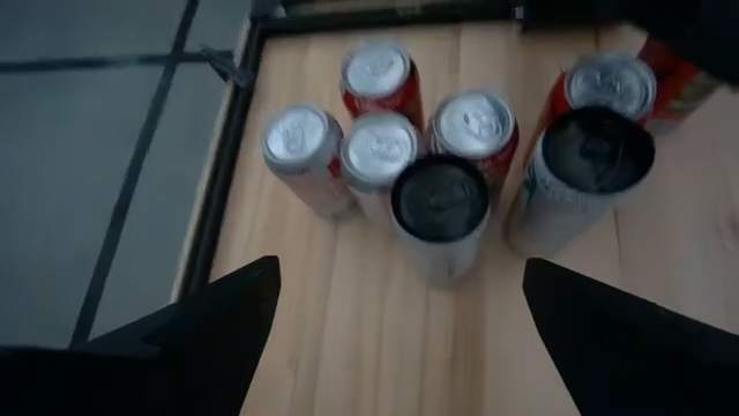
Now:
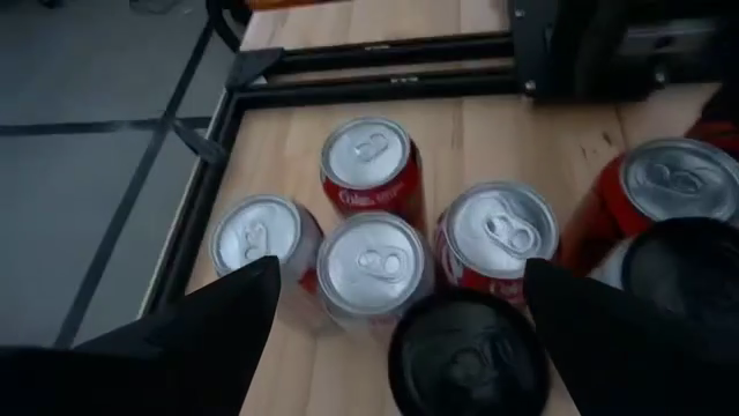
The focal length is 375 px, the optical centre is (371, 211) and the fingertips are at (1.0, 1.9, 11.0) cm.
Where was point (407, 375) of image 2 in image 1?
[402, 205]
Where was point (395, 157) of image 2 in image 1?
[398, 73]
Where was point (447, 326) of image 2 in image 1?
[428, 178]
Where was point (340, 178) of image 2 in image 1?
[355, 90]
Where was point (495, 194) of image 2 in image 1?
[471, 99]
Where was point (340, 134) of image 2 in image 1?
[354, 55]
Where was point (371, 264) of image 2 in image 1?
[380, 148]
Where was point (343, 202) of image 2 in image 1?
[358, 108]
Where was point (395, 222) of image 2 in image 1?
[397, 120]
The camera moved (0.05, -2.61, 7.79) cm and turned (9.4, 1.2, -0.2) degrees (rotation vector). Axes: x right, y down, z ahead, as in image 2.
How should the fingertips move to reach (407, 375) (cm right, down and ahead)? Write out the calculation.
Same point in image 1: (402, 205)
Lens distortion: small
Without the rotation = (402, 205) rotated by (-9.4, -1.2, 0.2) degrees = (394, 267)
Disparity in y = 267 − 375 = -108 px
Pixels from centre = 267 − 211 = 56 px
Depth = (focal length × move down − pixels from centre × move ahead) ÷ disparity = (375 × (-2.61) − 56 × 7.79) ÷ (-108) = (-978.75 − 436.24) ÷ (-108) = -1414.99 ÷ (-108) = 13.1 cm
Right of the camera = (x − centre x) × depth ÷ focal length = (407 − 371) × 13.1 ÷ 375 = 1.3 cm
Down from the camera = (y − centre y) × depth ÷ focal length = (375 − 211) × 13.1 ÷ 375 = 5.7 cm
Offset = (right, down, depth) − fingertips = (1.3, 5.7, 13.1) − (1.0, 1.9, 11.0) = (0.3, 3.8, 2.1) cm
Between the fingers? no
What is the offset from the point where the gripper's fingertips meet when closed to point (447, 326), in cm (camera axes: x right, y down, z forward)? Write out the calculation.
Same point in image 1: (428, 178)
Lens distortion: small
Without the rotation = (428, 178) rotated by (-9.4, -1.2, 0.2) degrees = (420, 240)
Disparity in y = 240 − 326 = -86 px
Pixels from centre = 240 − 211 = 29 px
Depth = (focal length × move down − pixels from centre × move ahead) ÷ disparity = (375 × (-2.61) − 29 × 7.79) ÷ (-86) = (-978.75 − 225.91) ÷ (-86) = -1204.66 ÷ (-86) = 14.0 cm
Right of the camera = (x − centre x) × depth ÷ focal length = (447 − 371) × 14.0 ÷ 375 = 2.8 cm
Down from the camera = (y − centre y) × depth ÷ focal length = (326 − 211) × 14.0 ÷ 375 = 4.3 cm
Offset = (right, down, depth) − fingertips = (2.8, 4.3, 14.0) − (1.0, 1.9, 11.0) = (1.8, 2.4, 3.0) cm
Between the fingers? no
